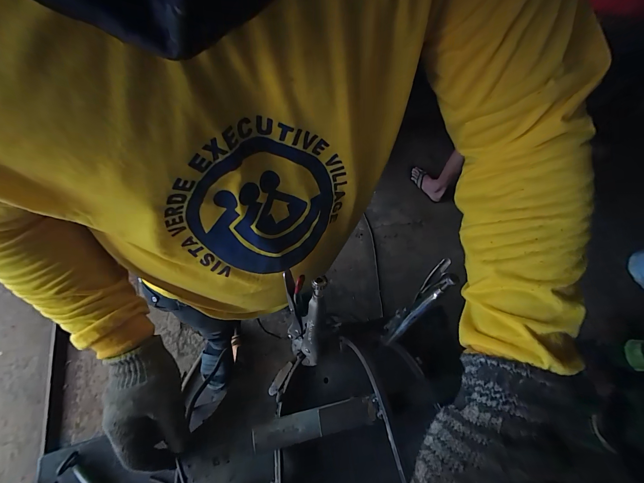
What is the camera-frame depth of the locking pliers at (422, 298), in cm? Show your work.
Edges: (449, 272), (381, 340)
True size across the view ≈ 12.5 cm
Apparent size = √((449 - 381)² + (340 - 272)²) = 96 px
Focal length ≈ 290 px
Depth = focal length · true size / apparent size = 290 · 12.5 / 96 = 37.8 cm
